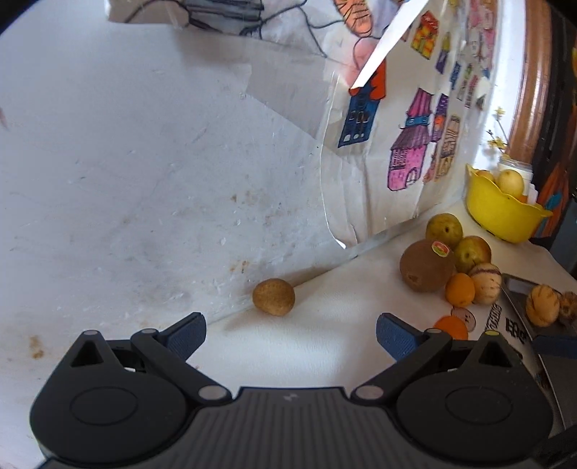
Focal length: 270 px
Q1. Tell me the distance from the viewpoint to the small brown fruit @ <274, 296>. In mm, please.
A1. 179

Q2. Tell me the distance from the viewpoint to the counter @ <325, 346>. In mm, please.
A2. 177

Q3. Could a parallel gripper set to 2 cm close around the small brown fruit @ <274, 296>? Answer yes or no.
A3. No.

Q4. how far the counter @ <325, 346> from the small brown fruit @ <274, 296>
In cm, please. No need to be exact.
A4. 5

